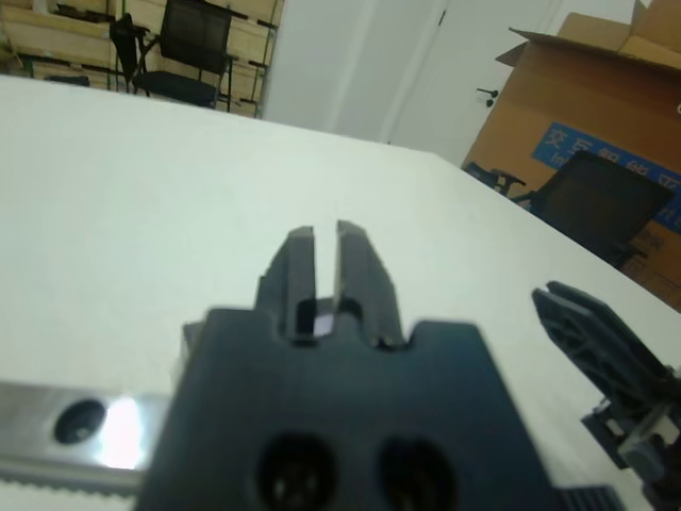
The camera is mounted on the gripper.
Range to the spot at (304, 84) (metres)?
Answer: 2.615
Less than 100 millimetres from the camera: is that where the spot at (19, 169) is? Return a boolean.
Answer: false
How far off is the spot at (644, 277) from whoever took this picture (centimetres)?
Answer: 154.1
